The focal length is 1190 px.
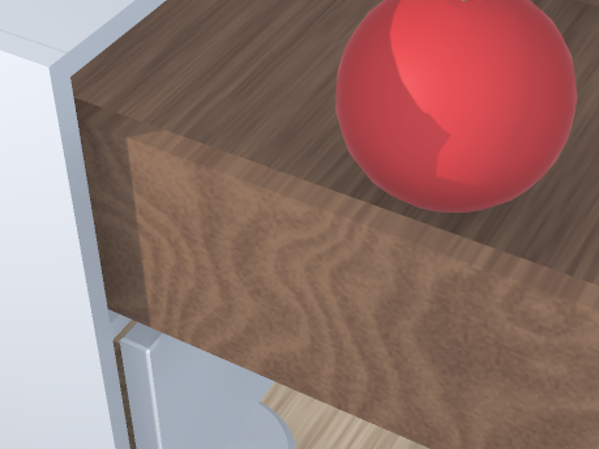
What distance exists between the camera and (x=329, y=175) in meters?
0.431

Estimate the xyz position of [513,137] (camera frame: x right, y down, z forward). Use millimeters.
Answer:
(67, -27, 370)

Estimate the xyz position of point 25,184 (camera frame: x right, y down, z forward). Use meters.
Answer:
(-0.079, -0.011, 0.343)

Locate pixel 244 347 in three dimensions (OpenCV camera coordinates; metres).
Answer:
(-0.017, 0.037, 0.359)

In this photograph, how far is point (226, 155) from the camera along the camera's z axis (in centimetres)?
32.2

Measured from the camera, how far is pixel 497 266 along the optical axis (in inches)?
11.37

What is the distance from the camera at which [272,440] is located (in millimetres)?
552

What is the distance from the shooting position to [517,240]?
404mm

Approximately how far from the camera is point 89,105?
1.115ft

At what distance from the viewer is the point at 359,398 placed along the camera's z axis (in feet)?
1.131

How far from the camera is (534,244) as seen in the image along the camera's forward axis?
40.2 cm

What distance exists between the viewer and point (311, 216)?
0.309 metres
